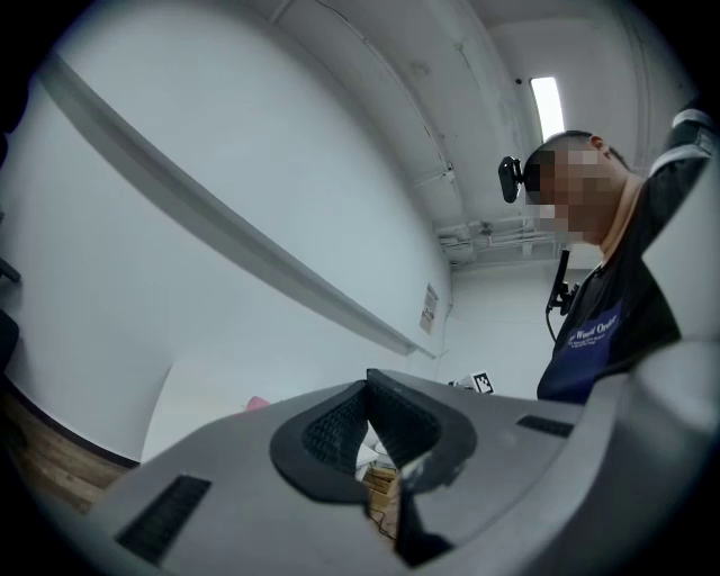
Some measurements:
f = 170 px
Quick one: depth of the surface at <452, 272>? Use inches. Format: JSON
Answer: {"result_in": 114.4}
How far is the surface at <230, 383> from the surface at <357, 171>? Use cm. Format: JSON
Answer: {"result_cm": 161.1}
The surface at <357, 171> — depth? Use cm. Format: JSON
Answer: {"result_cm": 117.3}
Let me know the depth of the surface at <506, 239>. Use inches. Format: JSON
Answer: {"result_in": 78.0}
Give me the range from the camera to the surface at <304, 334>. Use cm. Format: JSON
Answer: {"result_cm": 102.4}
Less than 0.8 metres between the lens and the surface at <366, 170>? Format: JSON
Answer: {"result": false}
